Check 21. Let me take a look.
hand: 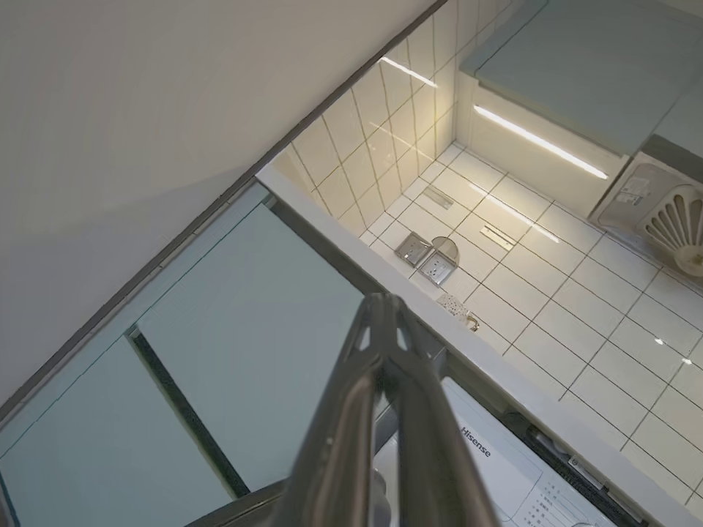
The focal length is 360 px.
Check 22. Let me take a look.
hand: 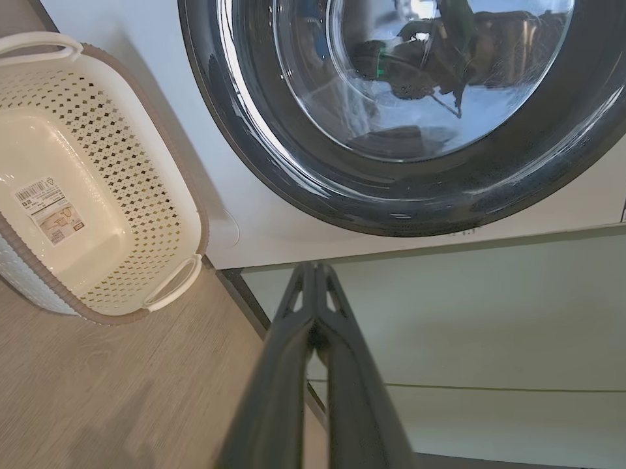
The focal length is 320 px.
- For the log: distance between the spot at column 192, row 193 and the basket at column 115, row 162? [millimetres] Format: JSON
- {"value_mm": 118}
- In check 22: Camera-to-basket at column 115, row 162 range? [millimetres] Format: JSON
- {"value_mm": 458}
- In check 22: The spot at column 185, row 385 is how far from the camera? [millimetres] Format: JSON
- {"value_mm": 585}
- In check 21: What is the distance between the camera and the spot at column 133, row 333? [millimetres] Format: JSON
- {"value_mm": 725}
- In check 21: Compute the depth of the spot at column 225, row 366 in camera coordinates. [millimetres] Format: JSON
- {"value_mm": 655}
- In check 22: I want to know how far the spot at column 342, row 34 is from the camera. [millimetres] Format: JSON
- {"value_mm": 362}
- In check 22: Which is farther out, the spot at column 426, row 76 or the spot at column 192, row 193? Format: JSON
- {"value": "spot at column 192, row 193"}
